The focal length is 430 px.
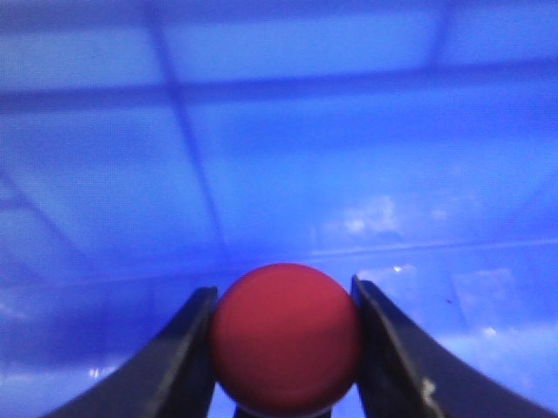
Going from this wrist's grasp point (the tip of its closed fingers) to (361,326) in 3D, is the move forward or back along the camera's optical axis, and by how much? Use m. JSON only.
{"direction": "back", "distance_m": 0.018}

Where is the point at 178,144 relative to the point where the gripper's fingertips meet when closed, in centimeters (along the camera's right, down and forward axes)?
(-3.1, -4.8, 0.8)

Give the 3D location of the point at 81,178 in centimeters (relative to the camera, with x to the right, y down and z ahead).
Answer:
(-6.3, -0.7, 13.5)

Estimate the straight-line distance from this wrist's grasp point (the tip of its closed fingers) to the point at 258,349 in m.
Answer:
0.025

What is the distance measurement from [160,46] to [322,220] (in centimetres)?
9.5

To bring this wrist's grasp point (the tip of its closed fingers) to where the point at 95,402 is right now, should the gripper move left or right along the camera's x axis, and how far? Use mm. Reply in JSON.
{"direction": "left", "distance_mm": 29}

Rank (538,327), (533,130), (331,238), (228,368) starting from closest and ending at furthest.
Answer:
1. (228,368)
2. (533,130)
3. (331,238)
4. (538,327)

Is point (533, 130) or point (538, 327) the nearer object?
point (533, 130)

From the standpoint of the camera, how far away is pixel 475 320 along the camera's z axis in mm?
207

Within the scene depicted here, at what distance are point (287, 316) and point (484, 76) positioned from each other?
0.080 metres

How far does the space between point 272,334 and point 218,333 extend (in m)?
0.012

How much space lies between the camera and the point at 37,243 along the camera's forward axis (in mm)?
167

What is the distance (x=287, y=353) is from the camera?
92 mm

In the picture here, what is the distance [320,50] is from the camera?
0.333 feet

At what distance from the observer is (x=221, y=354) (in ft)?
0.306

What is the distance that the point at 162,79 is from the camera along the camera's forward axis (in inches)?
4.12

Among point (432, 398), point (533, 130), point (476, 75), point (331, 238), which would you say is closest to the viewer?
point (432, 398)

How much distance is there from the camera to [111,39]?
9.5 centimetres

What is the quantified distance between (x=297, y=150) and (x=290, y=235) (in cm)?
5.6

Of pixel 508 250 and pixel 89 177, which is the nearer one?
pixel 89 177

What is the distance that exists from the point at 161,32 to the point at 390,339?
0.081m

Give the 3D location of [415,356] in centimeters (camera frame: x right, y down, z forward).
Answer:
(2.4, 2.8, 7.8)

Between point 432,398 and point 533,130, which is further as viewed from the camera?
point 533,130

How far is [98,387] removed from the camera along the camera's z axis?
71 mm

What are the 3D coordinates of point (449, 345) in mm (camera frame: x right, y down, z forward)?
(78, 68, 201)

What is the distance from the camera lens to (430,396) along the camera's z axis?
0.215 feet
